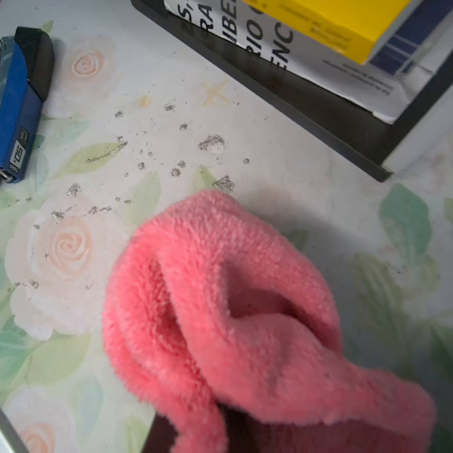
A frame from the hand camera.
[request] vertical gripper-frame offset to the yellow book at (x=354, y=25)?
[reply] 4.4 inches up in the tool frame.
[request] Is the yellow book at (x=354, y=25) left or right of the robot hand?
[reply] It's right for the yellow book at (x=354, y=25).
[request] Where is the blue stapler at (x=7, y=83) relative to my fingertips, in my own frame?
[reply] Move the gripper 6.4 inches to the left, 3.9 inches up and 7.5 inches forward.
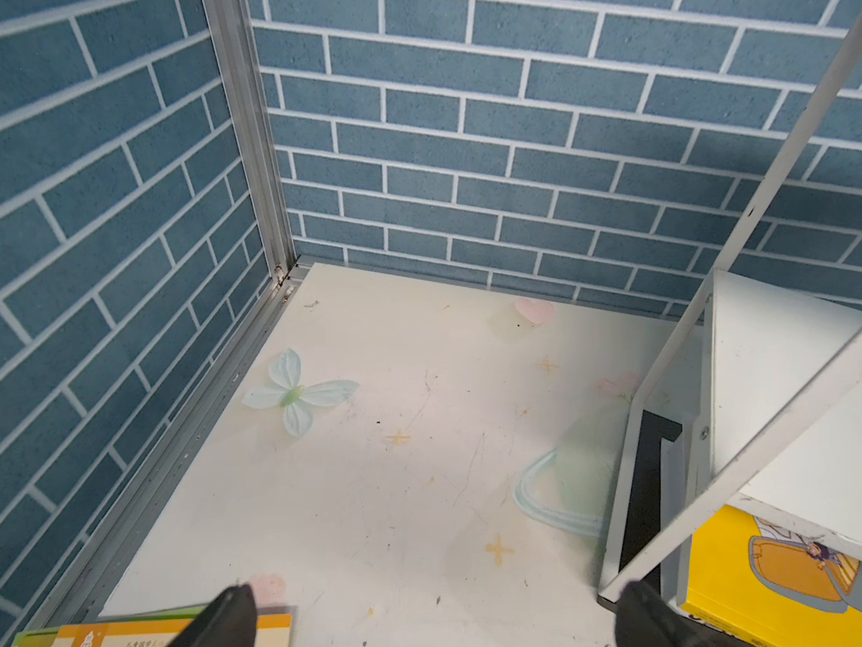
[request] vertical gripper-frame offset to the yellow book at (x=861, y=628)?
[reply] 6.5 inches down in the tool frame.
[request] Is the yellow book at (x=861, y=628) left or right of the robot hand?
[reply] It's right for the yellow book at (x=861, y=628).
